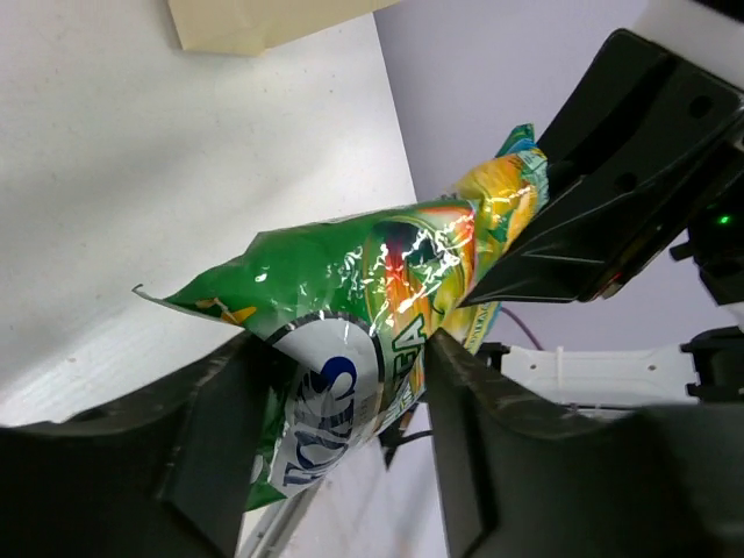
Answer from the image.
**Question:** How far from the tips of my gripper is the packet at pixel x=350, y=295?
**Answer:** 3.5 cm.

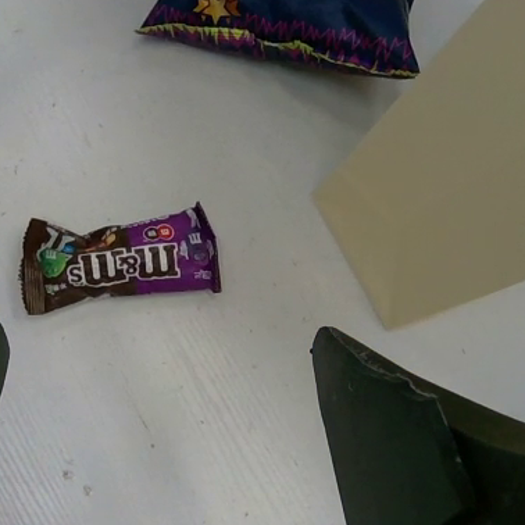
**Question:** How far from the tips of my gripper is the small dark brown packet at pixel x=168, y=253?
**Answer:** 20.4 cm.

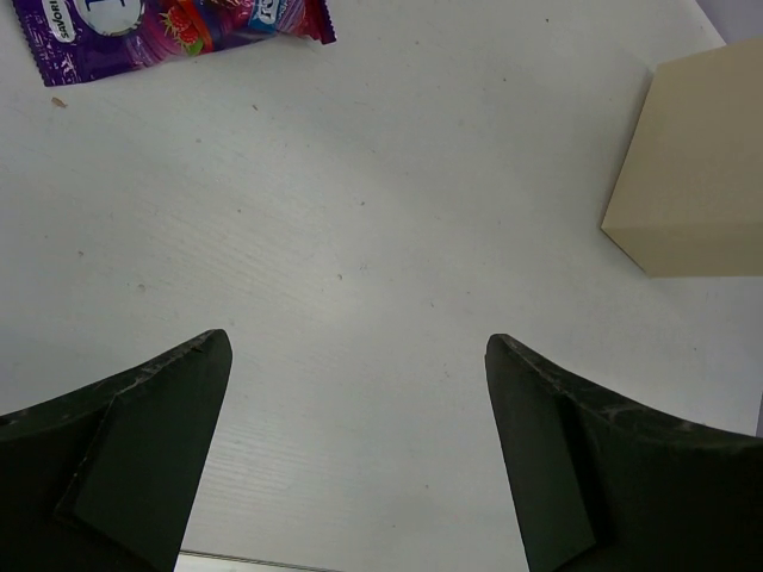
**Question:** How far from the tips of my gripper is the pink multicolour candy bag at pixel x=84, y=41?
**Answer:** 22.9 cm.

